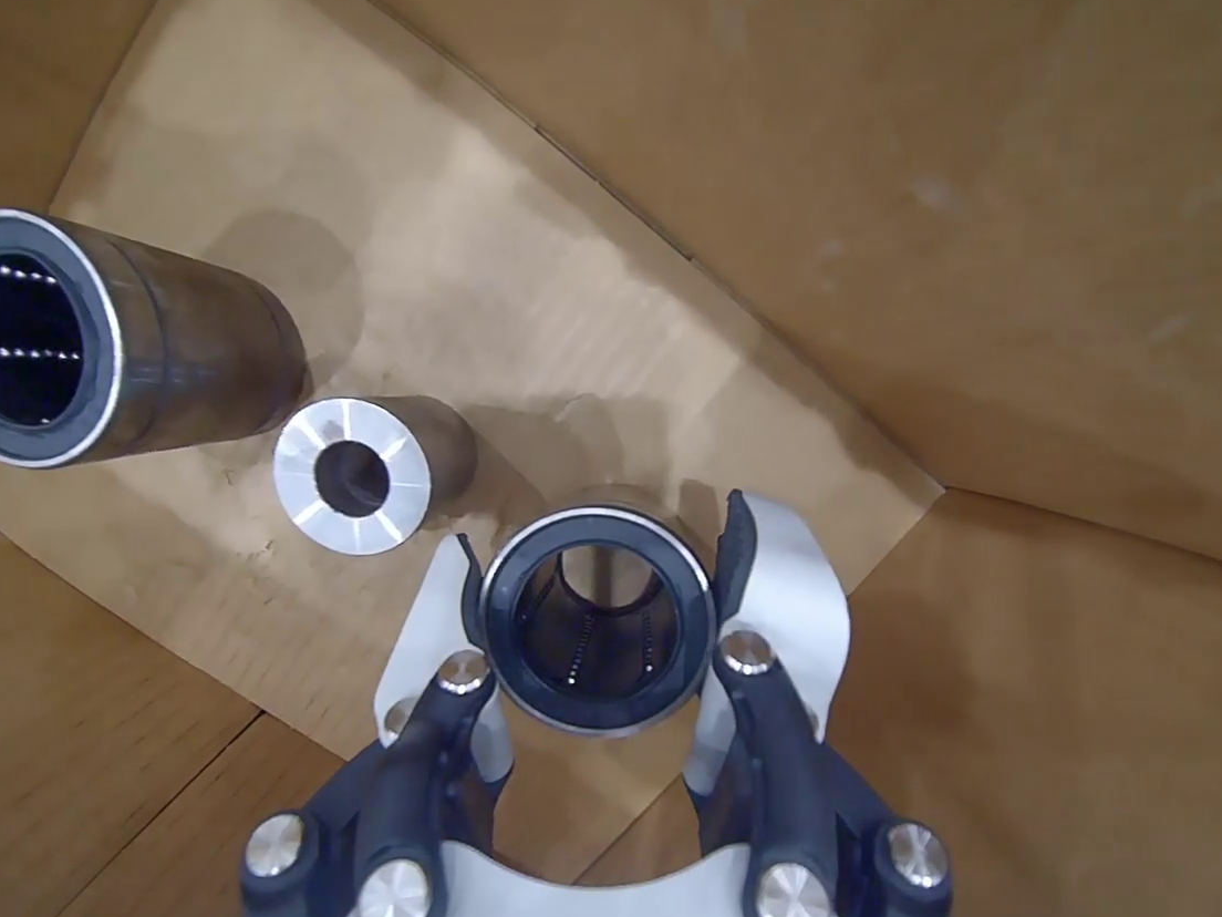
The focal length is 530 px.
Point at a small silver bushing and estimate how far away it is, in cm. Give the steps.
Pixel: (351, 492)
Edge pixels: (374, 399), (376, 553)
Size in the image = √((376 − 374)² + (553 − 399)²) = 154 px
True size ≈ 3.7 cm
Depth = focal length × true size ÷ size in the image = 530 × 3.7 ÷ 154 = 12.7 cm
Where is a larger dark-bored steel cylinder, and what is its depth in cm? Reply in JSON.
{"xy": [93, 340], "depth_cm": 9.6}
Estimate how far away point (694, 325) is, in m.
0.160
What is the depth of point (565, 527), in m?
0.104
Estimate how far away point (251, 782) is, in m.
0.171
